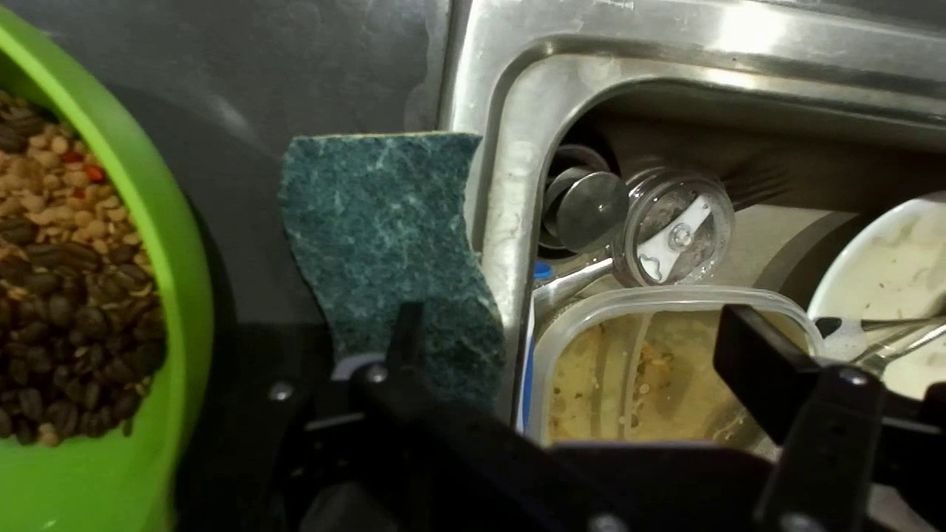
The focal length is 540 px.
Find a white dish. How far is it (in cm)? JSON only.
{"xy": [861, 252], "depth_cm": 38.2}
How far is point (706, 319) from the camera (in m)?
0.378
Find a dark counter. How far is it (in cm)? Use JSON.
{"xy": [354, 59], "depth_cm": 19.8}
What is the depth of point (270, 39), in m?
0.192
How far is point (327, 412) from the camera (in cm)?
11.1
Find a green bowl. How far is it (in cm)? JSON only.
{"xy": [178, 252], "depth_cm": 12.9}
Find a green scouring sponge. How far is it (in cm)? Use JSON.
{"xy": [383, 206], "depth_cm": 19.0}
